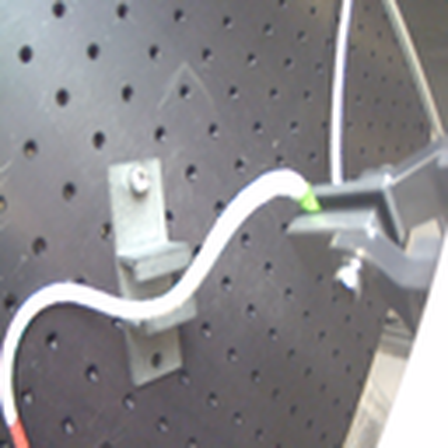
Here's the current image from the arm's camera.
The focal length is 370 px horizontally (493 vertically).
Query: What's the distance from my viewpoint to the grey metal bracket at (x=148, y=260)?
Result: 163 millimetres
